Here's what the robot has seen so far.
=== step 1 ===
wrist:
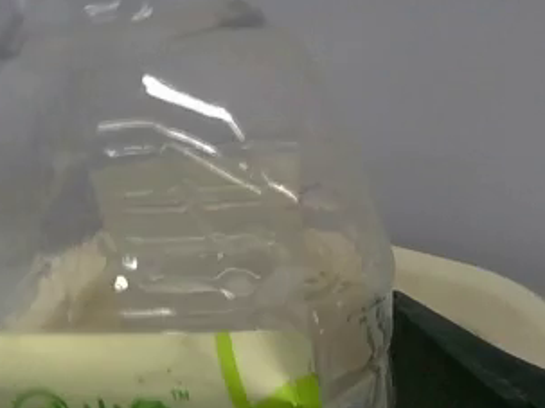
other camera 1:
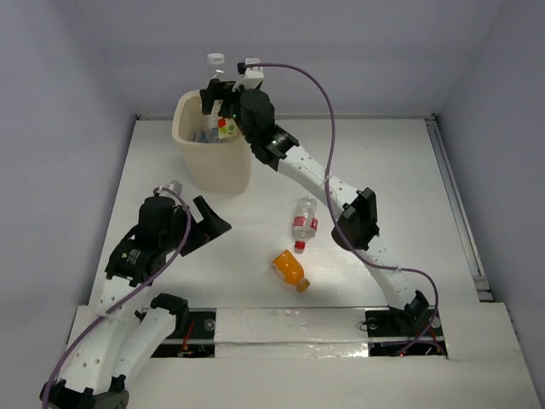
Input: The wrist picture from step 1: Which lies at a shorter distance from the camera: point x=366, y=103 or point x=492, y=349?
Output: Point x=492, y=349
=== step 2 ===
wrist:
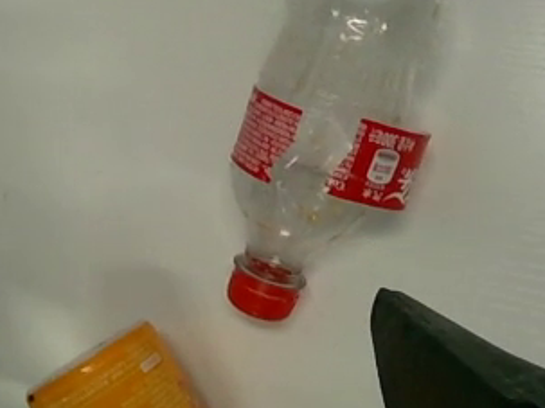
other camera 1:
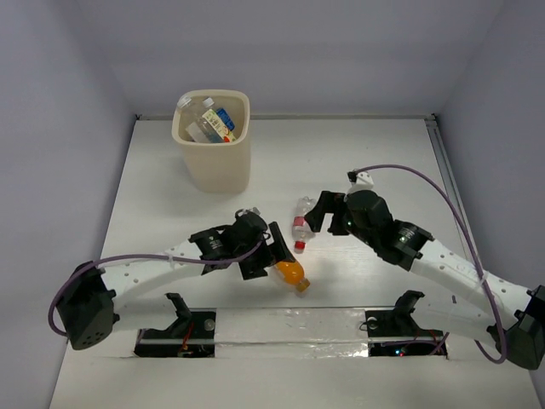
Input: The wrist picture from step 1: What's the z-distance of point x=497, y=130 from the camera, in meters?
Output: Roughly 0.416 metres
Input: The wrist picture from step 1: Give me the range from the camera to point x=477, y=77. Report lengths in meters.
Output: Roughly 0.394 metres
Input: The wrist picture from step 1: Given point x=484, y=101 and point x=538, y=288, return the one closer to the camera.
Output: Point x=484, y=101
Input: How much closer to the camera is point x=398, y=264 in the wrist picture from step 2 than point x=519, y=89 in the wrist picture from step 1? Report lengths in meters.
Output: 0.080 metres
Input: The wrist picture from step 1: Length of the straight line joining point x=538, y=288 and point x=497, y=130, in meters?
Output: Roughly 0.142 metres
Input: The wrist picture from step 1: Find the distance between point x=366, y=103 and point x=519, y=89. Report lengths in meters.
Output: Roughly 0.089 metres
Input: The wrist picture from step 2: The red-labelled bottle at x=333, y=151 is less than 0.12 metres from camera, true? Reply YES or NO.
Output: NO
